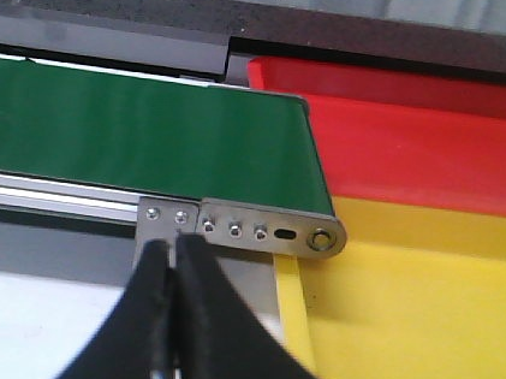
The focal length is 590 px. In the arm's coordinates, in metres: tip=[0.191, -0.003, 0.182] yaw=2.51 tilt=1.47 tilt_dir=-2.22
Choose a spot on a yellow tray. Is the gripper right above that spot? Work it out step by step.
Yellow tray: pixel (427, 317)
Spot straight below the gripper: below the image
Offset right in the image ≈ 0.167 m
Offset up in the image ≈ 0.179 m
Image right, in the arm's axes = (cos(yaw), sin(yaw)) = (cos(2.51), sin(2.51)) = (-0.807, 0.590)
Image up, in the arm's axes = (-sin(yaw), cos(yaw)) = (-0.590, -0.807)
Move = offset right × image right + offset up × image up = 0.167 × (-0.807, 0.590) + 0.179 × (-0.590, -0.807) = (-0.240, -0.046) m
New position = tip + move = (0.191, -0.003) + (-0.240, -0.046) = (-0.049, -0.049) m
Length of the move = √((-0.240)² + (-0.046)²) = 0.244 m
Lined up (within 0.02 m)? 0.244 ≥ 0.02, so no
